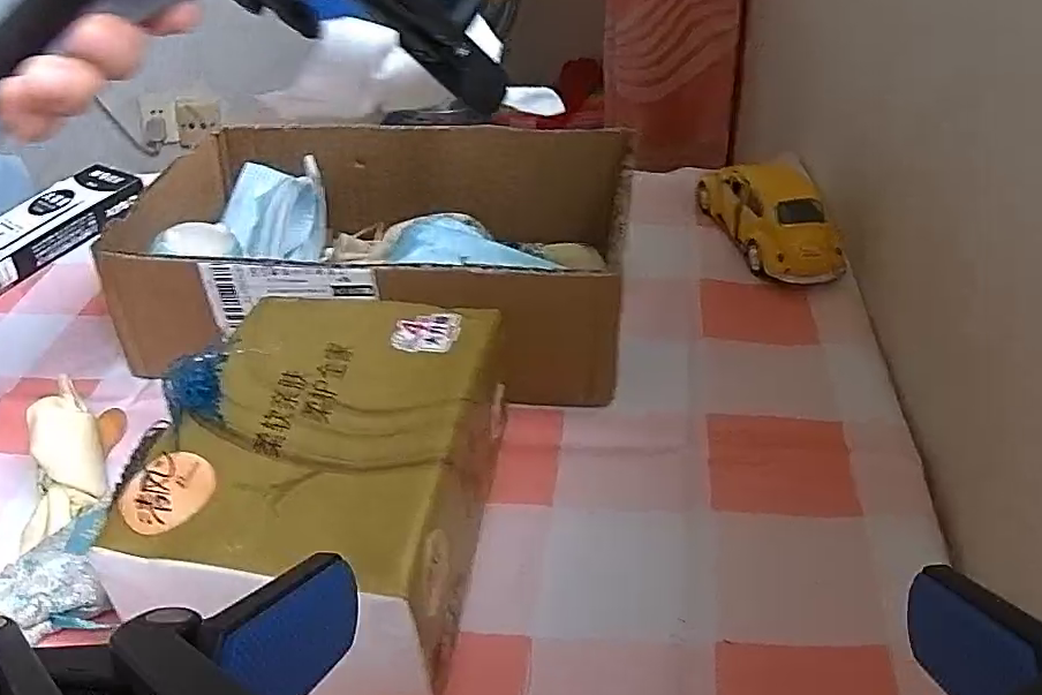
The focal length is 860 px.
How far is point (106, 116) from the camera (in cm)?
130.5
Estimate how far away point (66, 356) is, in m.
0.36
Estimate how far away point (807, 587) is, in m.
0.27
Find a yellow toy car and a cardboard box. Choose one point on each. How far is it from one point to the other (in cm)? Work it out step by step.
Yellow toy car: pixel (770, 210), depth ≈ 43.1 cm
Cardboard box: pixel (534, 189), depth ≈ 42.6 cm
Offset across the image ≈ 12.0 cm
Depth offset = 43.1 - 42.6 = 0.5 cm
Straight-line distance = √(offset across the image² + depth offset²) = √(12.0² + 0.5²) = 12.0 cm
